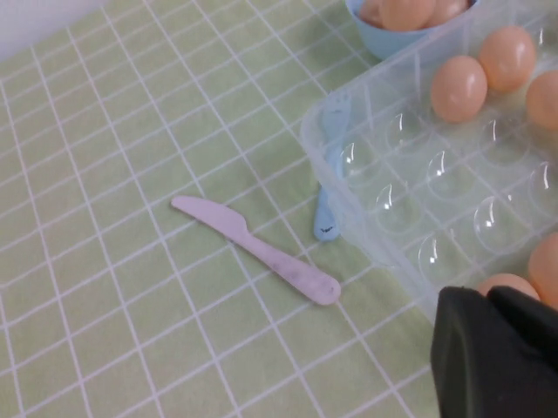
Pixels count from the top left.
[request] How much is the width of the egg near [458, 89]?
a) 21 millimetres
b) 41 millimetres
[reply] b
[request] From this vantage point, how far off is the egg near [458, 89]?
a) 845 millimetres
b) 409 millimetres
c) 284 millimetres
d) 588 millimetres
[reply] b
